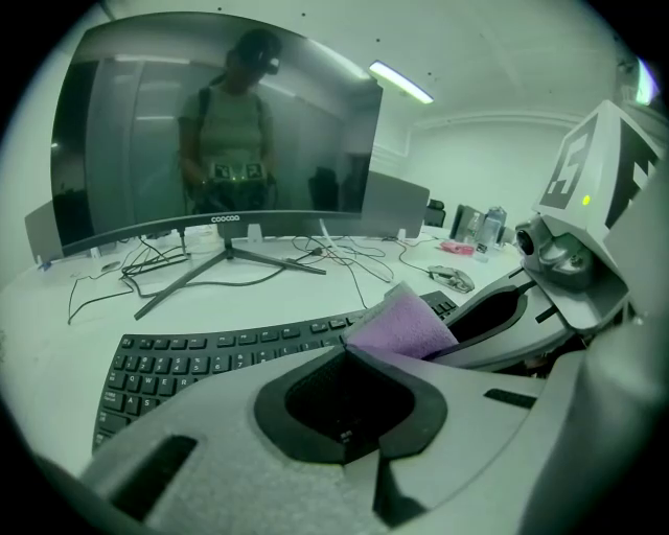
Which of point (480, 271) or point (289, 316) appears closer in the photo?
point (289, 316)

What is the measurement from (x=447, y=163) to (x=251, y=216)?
3628 mm

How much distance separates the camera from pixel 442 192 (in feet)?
8.516

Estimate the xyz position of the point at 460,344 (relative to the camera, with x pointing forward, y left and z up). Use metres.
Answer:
(0.079, -0.076, -0.049)

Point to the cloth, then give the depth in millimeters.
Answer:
(402,325), 101 millimeters

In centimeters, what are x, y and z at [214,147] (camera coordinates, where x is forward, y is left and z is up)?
(15.9, 18.0, 17.2)

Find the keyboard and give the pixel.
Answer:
[200, 362]

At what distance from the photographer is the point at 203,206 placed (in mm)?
185

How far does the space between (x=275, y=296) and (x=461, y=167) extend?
3.538 meters

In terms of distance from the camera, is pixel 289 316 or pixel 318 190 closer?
pixel 289 316

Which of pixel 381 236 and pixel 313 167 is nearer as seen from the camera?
pixel 313 167

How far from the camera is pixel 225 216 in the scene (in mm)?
212

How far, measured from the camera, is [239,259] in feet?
1.052

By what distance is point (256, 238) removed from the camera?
0.436 m

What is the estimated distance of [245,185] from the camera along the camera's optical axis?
0.700ft

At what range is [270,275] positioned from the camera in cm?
27.9

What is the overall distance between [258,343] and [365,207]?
52.7 cm

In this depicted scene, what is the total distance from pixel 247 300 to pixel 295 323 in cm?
11.3

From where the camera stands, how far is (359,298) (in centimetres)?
25.9
